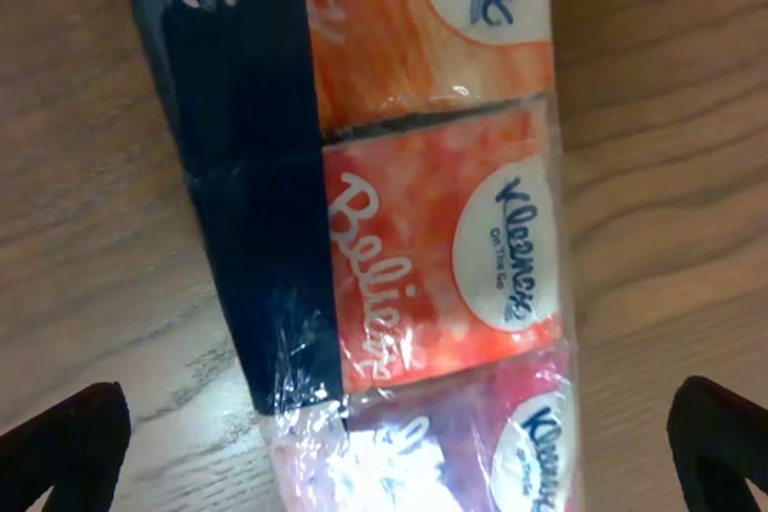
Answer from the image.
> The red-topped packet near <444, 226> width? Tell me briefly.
4.5 cm, roughly.
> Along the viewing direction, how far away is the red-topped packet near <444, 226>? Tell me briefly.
Depth: 8.7 cm.
